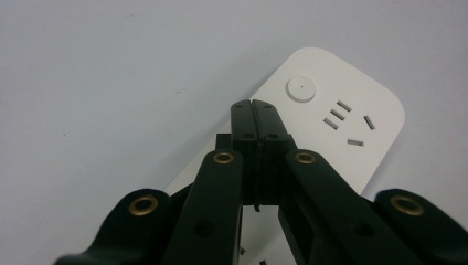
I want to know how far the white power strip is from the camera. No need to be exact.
12 cm.
